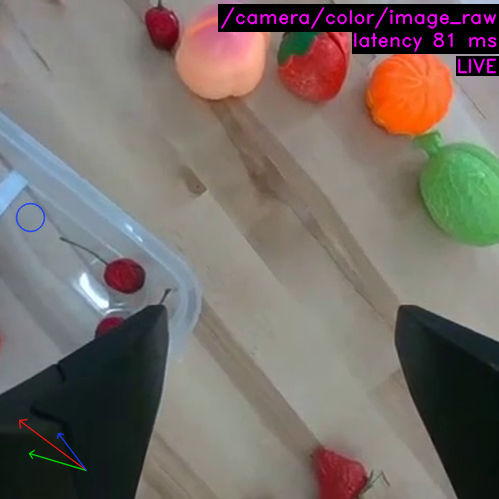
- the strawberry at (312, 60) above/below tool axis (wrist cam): up: 6.6 cm
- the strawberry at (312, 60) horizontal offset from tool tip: right: 2.3 cm
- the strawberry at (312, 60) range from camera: 25.8 cm
